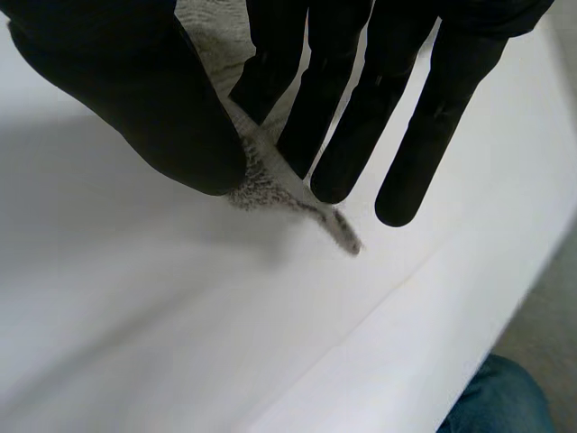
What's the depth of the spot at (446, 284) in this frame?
around 0.324 m
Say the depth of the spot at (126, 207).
around 0.173 m
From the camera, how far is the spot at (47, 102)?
around 0.156 m
